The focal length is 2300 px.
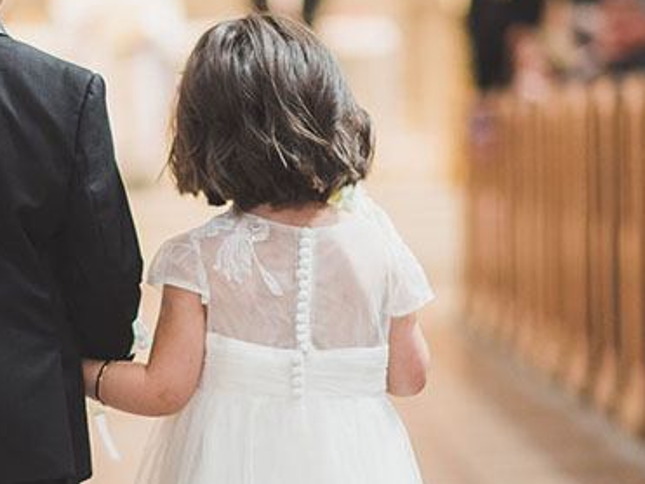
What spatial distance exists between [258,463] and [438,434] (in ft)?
16.7

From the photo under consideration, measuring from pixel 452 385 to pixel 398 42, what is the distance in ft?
24.7

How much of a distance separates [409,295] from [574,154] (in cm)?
662

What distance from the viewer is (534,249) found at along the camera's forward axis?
10.7 meters

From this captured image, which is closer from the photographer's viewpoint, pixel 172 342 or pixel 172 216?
pixel 172 342

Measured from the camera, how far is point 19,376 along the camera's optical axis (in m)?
2.75

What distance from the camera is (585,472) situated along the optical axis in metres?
7.18

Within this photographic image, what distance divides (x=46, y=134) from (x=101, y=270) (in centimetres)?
18

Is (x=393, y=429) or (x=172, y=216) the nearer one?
(x=393, y=429)

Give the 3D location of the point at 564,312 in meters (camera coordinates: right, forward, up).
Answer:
(1.02, 9.79, -0.30)

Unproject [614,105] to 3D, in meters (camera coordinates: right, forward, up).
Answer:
(1.07, 8.60, 0.50)

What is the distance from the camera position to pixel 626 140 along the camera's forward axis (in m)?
8.39

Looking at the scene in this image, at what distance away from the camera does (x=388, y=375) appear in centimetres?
308

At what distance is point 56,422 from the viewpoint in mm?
2775

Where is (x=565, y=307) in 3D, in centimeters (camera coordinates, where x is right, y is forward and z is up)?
(102, 974, -27)

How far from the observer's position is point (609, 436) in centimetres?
803

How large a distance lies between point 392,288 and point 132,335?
0.37m

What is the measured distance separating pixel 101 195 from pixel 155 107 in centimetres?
1249

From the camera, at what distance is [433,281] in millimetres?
14287

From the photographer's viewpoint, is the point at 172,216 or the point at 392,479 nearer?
the point at 392,479

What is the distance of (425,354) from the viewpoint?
3120 millimetres
